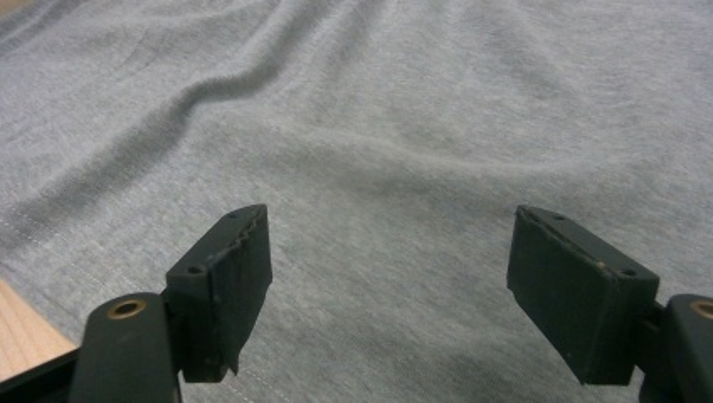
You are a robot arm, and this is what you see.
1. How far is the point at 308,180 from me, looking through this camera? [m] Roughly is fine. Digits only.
0.16
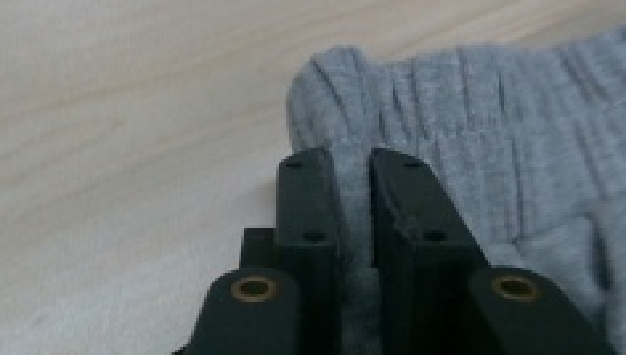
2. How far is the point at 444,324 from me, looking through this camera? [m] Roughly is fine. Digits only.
0.08
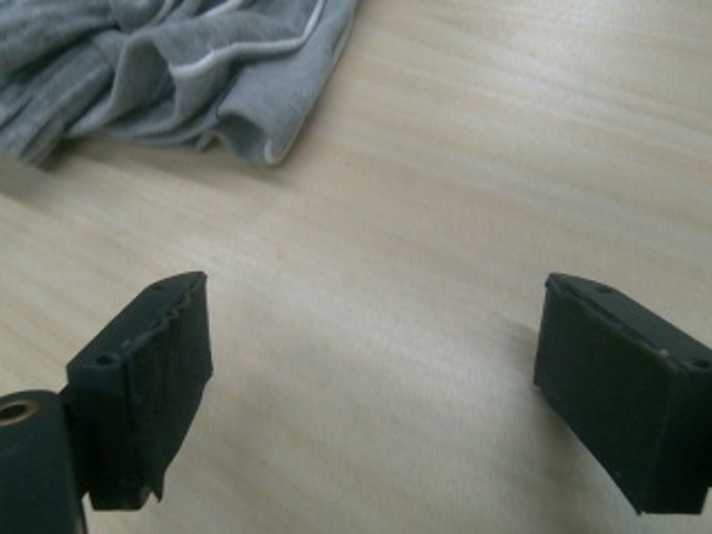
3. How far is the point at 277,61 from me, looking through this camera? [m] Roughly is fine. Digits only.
0.15
